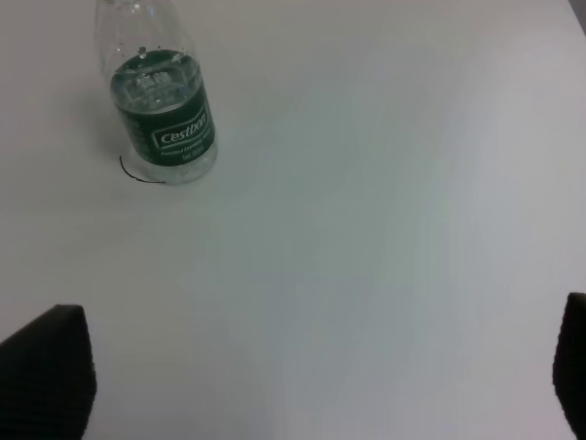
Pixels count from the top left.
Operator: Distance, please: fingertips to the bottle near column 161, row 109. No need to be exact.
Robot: Approx. 29cm
